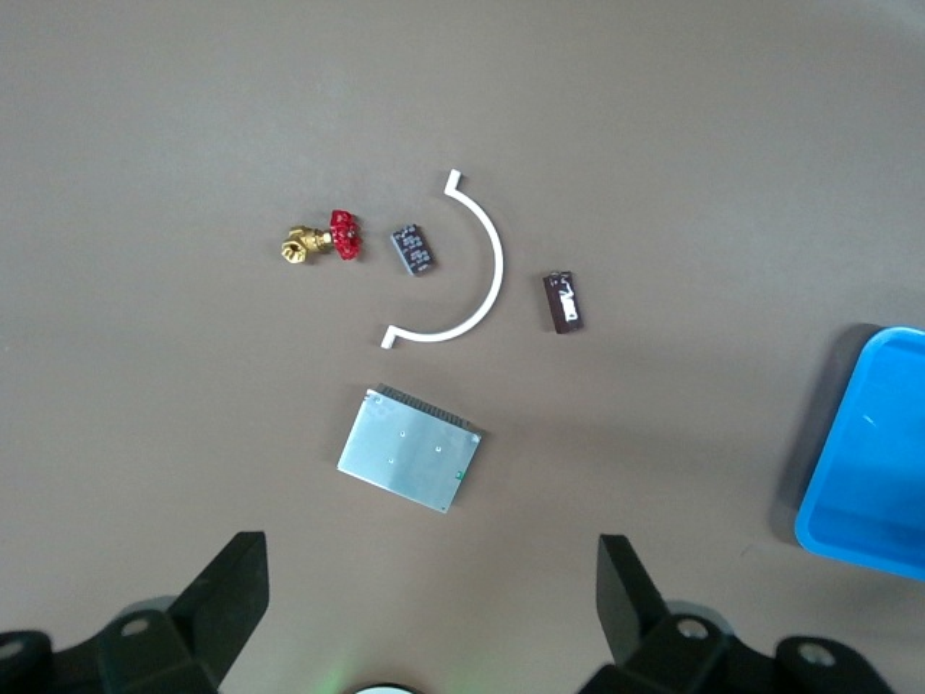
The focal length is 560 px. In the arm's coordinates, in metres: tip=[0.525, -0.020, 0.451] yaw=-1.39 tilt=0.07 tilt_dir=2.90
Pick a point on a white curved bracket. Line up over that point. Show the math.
White curved bracket: pixel (499, 263)
Going straight down, the gripper lands at: (469, 348)
Error right in the picture ≈ 0.034 m
Error up in the picture ≈ 0.090 m
Picture right, in the arm's axes = (cos(yaw), sin(yaw)) = (cos(-1.39), sin(-1.39)) = (0.180, -0.984)
Picture up, in the arm's axes = (-sin(yaw), cos(yaw)) = (0.984, 0.180)
Move = error right · picture right + error up · picture up = 0.034 · (0.180, -0.984) + 0.090 · (0.984, 0.180) = (0.095, -0.017) m
Target = tip + move = (0.525, -0.020) + (0.095, -0.017) = (0.620, -0.037) m
Distance to move = √(0.095² + (-0.017)²) = 0.097 m
Lined up before moving (within 0.02 m)? 0.097 ≥ 0.02, so no
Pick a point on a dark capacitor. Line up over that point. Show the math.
Dark capacitor: pixel (565, 301)
Going straight down, the gripper lands at: (469, 348)
Error right in the picture ≈ 0.103 m
Error up in the picture ≈ 0.050 m
Picture right, in the arm's axes = (cos(yaw), sin(yaw)) = (cos(-1.39), sin(-1.39)) = (0.180, -0.984)
Picture up, in the arm's axes = (-sin(yaw), cos(yaw)) = (0.984, 0.180)
Move = error right · picture right + error up · picture up = 0.103 · (0.180, -0.984) + 0.050 · (0.984, 0.180) = (0.068, -0.092) m
Target = tip + move = (0.525, -0.020) + (0.068, -0.092) = (0.593, -0.112) m
Distance to move = √(0.068² + (-0.092)²) = 0.114 m
Lined up before moving (within 0.02 m)? 0.114 ≥ 0.02, so no
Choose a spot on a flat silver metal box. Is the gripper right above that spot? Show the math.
Flat silver metal box: pixel (411, 450)
Going straight down, the gripper lands at: (469, 348)
Error right in the picture ≈ -0.063 m
Error up in the picture ≈ -0.105 m
Picture right, in the arm's axes = (cos(yaw), sin(yaw)) = (cos(-1.39), sin(-1.39)) = (0.180, -0.984)
Picture up, in the arm's axes = (-sin(yaw), cos(yaw)) = (0.984, 0.180)
Move = error right · picture right + error up · picture up = -0.063 · (0.180, -0.984) + (-0.105) · (0.984, 0.180) = (-0.115, 0.043) m
Target = tip + move = (0.525, -0.020) + (-0.115, 0.043) = (0.410, 0.023) m
Distance to move = √((-0.115)² + 0.043²) = 0.123 m
Lined up (within 0.02 m)? 0.123 ≥ 0.02, so no
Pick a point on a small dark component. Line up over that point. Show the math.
Small dark component: pixel (416, 249)
Going straight down, the gripper lands at: (469, 348)
Error right in the picture ≈ -0.051 m
Error up in the picture ≈ 0.107 m
Picture right, in the arm's axes = (cos(yaw), sin(yaw)) = (cos(-1.39), sin(-1.39)) = (0.180, -0.984)
Picture up, in the arm's axes = (-sin(yaw), cos(yaw)) = (0.984, 0.180)
Move = error right · picture right + error up · picture up = -0.051 · (0.180, -0.984) + 0.107 · (0.984, 0.180) = (0.096, 0.069) m
Target = tip + move = (0.525, -0.020) + (0.096, 0.069) = (0.621, 0.049) m
Distance to move = √(0.096² + 0.069²) = 0.118 m
Lined up before moving (within 0.02 m)? 0.118 ≥ 0.02, so no
